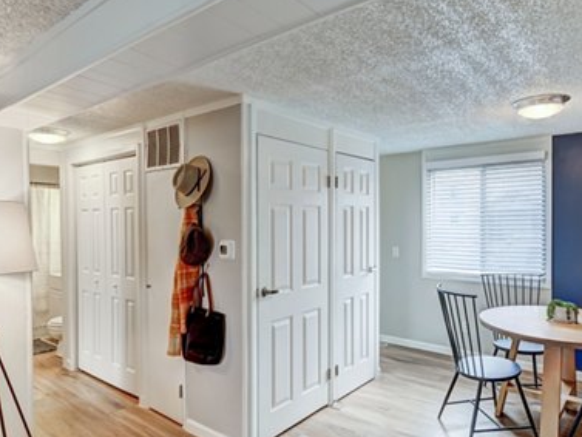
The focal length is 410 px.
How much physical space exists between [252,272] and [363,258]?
1.39 m

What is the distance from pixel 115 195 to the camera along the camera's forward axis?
3727 mm

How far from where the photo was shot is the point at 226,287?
8.88 feet

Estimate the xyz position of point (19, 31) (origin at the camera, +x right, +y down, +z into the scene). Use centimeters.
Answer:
(-115, -80, 191)

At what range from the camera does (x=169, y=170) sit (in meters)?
3.12

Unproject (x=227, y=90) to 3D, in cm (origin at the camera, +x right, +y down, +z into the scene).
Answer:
(-36, -77, 253)

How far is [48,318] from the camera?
573 centimetres

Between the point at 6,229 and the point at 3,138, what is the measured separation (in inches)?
29.8

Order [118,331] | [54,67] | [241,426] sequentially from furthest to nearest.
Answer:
[118,331] → [241,426] → [54,67]

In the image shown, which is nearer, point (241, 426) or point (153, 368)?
point (241, 426)

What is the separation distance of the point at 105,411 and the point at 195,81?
2620 millimetres

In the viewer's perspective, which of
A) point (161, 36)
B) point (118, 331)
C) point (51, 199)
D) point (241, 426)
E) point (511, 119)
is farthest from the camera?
point (51, 199)

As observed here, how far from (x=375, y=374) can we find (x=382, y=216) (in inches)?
74.0

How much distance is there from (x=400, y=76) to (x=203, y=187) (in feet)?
4.68

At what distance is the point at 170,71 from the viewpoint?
177 centimetres

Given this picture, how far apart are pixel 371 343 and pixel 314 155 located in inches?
73.6

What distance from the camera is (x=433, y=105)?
278 cm

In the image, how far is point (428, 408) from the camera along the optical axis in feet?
10.2

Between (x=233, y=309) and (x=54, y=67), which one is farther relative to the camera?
(x=233, y=309)

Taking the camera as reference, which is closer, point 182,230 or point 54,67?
point 54,67

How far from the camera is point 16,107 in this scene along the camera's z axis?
2.28 metres

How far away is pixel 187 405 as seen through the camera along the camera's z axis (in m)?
2.95

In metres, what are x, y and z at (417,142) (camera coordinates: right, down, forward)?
(1.30, -0.77, 4.09)
